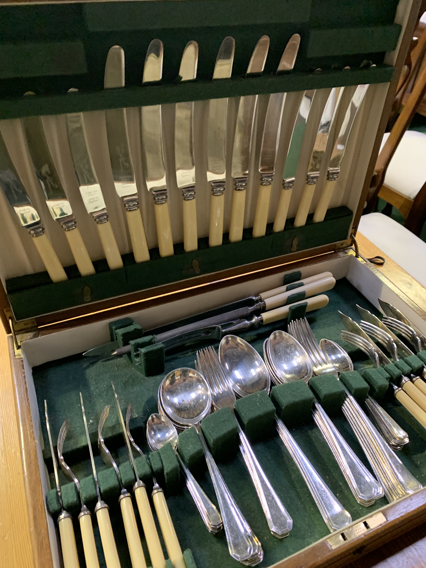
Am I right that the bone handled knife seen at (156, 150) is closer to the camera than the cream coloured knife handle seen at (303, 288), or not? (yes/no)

Yes.

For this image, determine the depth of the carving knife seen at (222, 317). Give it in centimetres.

64.1 centimeters.

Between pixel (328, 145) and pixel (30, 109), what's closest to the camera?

Pixel (30, 109).

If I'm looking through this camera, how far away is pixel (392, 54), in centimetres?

57.2 centimeters.

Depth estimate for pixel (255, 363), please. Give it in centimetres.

60.3 centimeters.

